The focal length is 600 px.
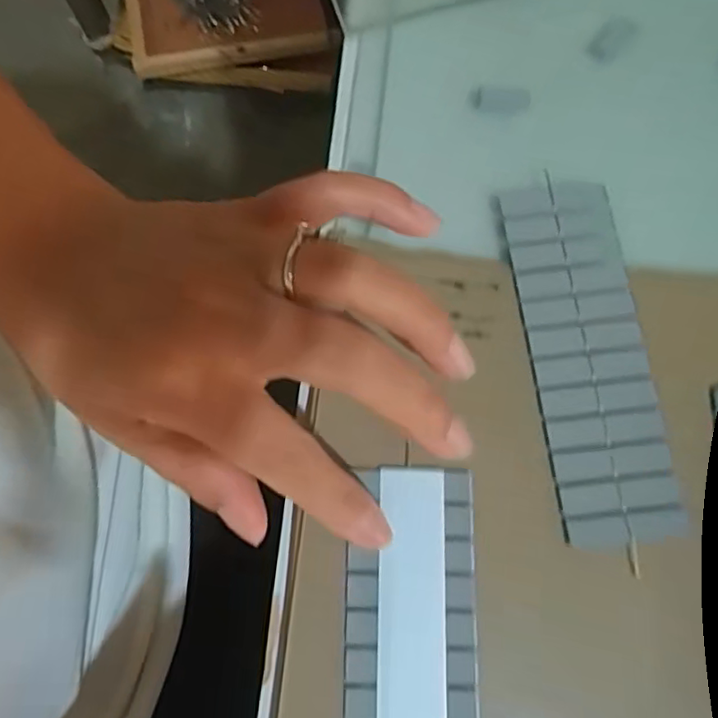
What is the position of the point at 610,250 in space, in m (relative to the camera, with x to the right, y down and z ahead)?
(0.091, -0.039, 0.218)

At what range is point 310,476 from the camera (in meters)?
0.174

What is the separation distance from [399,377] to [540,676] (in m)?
0.407

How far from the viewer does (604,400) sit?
0.666 feet

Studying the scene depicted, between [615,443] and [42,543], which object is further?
[42,543]

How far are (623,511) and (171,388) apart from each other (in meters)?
0.145

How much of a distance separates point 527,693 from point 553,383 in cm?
36.7

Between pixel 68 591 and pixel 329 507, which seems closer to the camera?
pixel 329 507

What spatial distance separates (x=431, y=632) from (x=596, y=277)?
133mm

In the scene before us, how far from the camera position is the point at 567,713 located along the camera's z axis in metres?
0.446

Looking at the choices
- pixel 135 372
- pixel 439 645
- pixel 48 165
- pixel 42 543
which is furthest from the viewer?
pixel 42 543

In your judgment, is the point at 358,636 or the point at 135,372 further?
the point at 358,636

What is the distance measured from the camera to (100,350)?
168 millimetres

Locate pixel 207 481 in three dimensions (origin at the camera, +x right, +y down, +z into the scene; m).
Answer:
(-0.046, 0.037, 0.182)

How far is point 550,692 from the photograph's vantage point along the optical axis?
0.458 metres

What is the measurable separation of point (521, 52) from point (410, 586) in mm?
205

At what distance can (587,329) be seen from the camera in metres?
0.209

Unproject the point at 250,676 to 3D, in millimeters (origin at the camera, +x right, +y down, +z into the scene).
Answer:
(-70, 203, 385)

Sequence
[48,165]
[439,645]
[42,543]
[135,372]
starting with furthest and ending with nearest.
1. [42,543]
2. [48,165]
3. [439,645]
4. [135,372]

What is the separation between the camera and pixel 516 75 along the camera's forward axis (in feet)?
0.786

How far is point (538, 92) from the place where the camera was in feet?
0.793

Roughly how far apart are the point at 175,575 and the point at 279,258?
0.212 meters

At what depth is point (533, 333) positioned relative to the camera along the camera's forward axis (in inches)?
8.26
